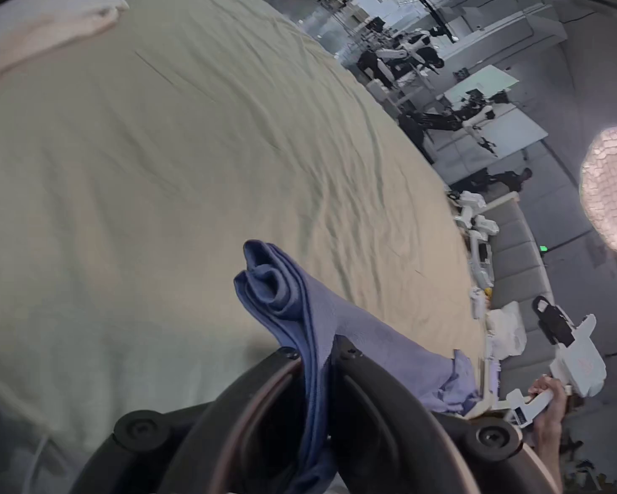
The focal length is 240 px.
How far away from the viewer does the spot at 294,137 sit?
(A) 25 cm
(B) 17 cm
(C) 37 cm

C

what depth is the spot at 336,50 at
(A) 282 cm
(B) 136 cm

A

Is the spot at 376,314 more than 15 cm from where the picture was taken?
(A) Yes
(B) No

A

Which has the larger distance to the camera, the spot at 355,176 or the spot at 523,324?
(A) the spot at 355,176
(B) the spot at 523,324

B

